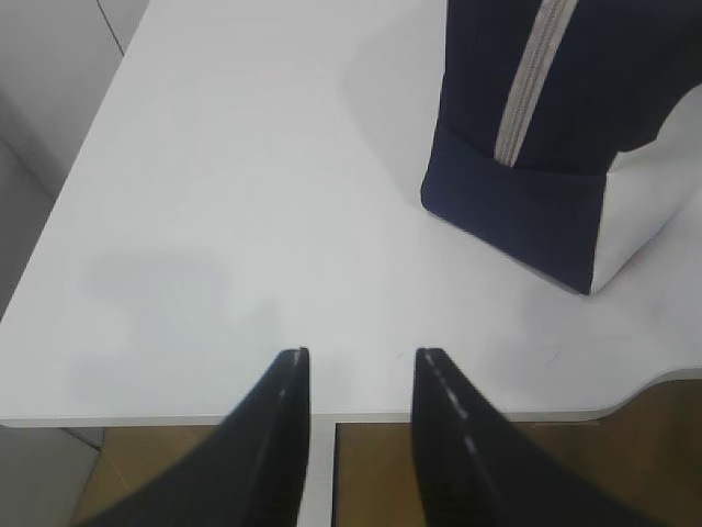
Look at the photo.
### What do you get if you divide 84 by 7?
Dividing 84 by 7 gives 12.

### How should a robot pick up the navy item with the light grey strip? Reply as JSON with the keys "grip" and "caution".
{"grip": "pinch a fold or raised edge of the navy material", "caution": "lift slowly, as it may bend or shift and anything inside could move"}

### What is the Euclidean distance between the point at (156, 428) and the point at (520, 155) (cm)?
My estimate is 26.1 cm.

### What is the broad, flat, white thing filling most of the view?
A white tabletop

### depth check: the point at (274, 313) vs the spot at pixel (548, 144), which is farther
It would be the point at (274, 313).

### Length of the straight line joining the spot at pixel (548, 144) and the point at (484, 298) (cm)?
approx 10.9 cm

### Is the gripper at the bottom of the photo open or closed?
The gripper is open, with a gap between its two fingers.

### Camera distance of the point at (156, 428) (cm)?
32.9 cm.

